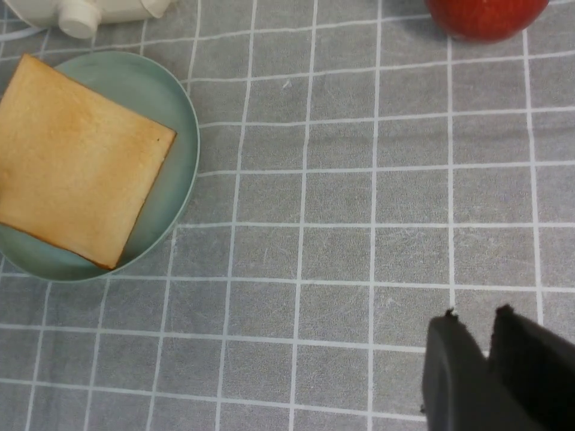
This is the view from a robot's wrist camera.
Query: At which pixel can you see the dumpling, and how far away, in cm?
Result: not in frame
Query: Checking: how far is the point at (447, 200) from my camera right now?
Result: ~37.9 centimeters
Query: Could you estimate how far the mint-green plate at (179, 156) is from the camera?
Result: ~42.6 centimeters
